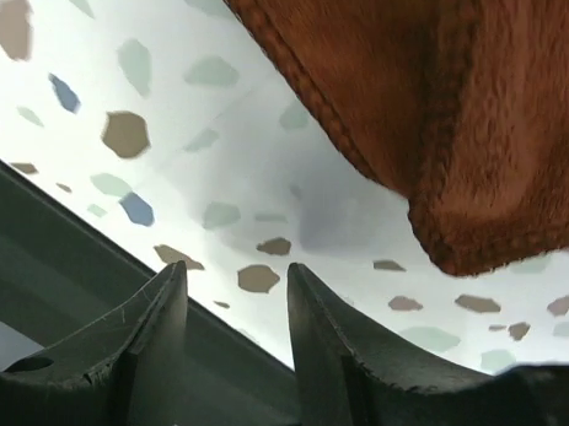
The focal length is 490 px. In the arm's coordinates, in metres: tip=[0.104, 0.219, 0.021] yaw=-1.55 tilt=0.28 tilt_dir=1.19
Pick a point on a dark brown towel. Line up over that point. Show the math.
Dark brown towel: pixel (450, 43)
Spot straight below the gripper: (249, 235)
Offset right in the image ≈ 0.043 m
Offset up in the image ≈ 0.075 m
Image right, in the arm's axes = (cos(yaw), sin(yaw)) = (cos(-1.55), sin(-1.55)) = (0.021, -1.000)
Image up, in the arm's axes = (-sin(yaw), cos(yaw)) = (1.000, 0.021)
Move = offset right × image right + offset up × image up = 0.043 × (0.021, -1.000) + 0.075 × (1.000, 0.021) = (0.076, -0.041) m
New position = tip + move = (0.104, 0.219) + (0.076, -0.041) = (0.180, 0.178) m
Distance to move = √(0.076² + (-0.041)²) = 0.086 m
Lined up before the move (within 0.02 m)? 0.086 ≥ 0.02, so no
